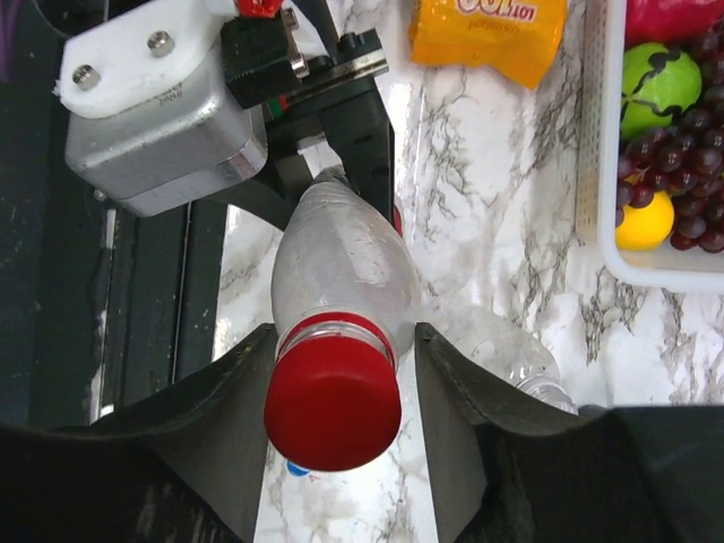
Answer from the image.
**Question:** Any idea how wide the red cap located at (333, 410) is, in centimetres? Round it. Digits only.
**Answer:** 3

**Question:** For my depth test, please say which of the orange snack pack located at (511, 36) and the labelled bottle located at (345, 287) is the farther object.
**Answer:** orange snack pack

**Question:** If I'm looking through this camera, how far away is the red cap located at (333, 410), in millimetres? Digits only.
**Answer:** 98

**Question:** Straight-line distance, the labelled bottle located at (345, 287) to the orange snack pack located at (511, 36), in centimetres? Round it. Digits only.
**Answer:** 34

